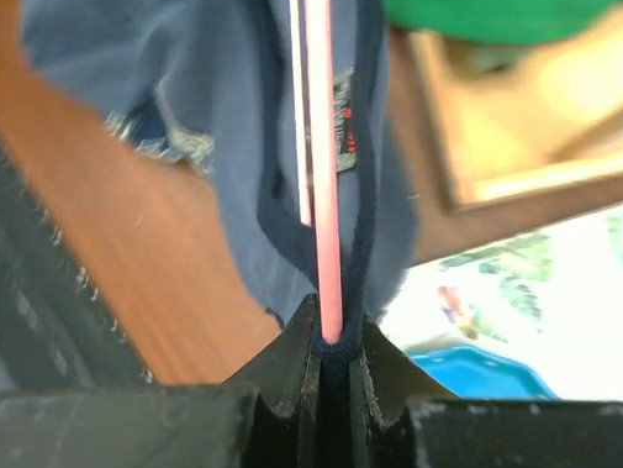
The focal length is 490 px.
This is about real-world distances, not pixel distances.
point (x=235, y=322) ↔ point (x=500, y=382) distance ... 0.232 m
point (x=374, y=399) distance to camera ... 0.072 m
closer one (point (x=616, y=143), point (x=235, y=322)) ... point (x=616, y=143)
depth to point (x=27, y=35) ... 0.417 m
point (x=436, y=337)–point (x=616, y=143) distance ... 0.200 m
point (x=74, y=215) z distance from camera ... 0.468 m
